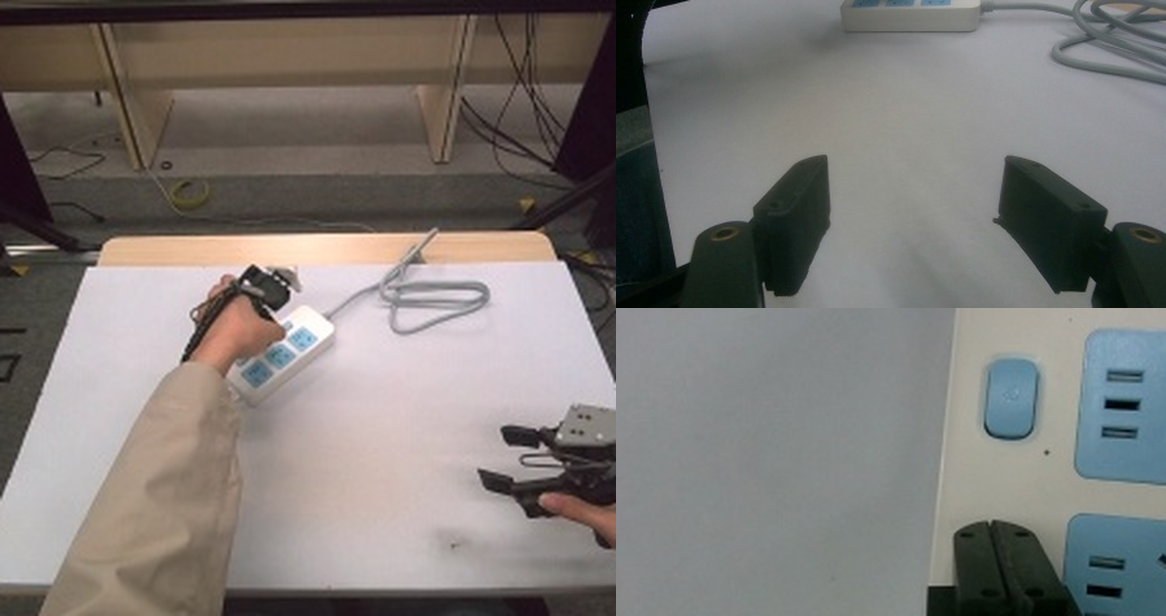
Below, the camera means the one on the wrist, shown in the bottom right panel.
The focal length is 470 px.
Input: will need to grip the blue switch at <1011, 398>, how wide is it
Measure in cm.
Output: 1.1
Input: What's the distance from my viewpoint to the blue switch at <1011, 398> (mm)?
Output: 108
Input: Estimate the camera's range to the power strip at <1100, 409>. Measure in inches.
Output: 4.1
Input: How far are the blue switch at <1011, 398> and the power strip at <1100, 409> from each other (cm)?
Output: 2.0
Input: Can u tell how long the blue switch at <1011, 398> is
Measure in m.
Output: 0.019
